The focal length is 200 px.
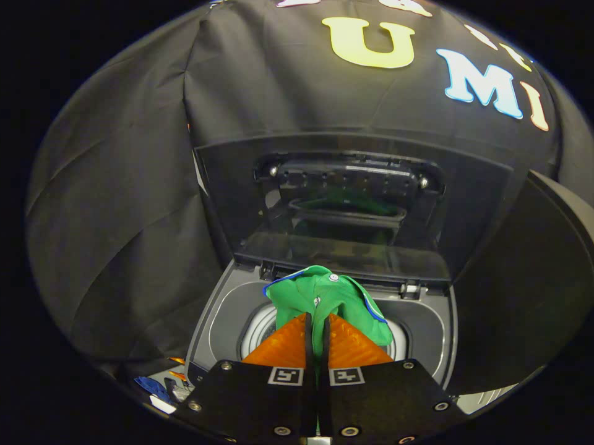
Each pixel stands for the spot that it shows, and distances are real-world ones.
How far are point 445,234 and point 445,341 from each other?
178mm

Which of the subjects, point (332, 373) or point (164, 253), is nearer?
point (332, 373)

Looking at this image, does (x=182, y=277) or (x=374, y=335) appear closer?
(x=374, y=335)

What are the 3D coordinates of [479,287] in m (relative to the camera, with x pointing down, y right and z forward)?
(0.131, 0.321, 0.231)

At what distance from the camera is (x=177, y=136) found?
0.49m

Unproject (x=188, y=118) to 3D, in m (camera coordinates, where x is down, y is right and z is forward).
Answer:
(-0.375, -0.356, 0.492)

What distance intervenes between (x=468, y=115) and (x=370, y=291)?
74.1cm

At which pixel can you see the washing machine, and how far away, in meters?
(218, 315), 0.271 meters

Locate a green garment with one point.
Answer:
(323, 296)

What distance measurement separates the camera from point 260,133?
0.57m

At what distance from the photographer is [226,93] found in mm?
473

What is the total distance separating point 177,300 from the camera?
2.135 ft

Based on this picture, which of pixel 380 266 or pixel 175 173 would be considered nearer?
pixel 380 266

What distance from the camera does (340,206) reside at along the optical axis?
0.714 feet

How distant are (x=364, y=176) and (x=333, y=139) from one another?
0.167 feet

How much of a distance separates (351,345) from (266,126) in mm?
645

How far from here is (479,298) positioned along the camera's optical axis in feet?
0.73

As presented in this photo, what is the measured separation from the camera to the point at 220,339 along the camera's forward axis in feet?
0.81

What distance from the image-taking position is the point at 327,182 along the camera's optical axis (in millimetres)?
200
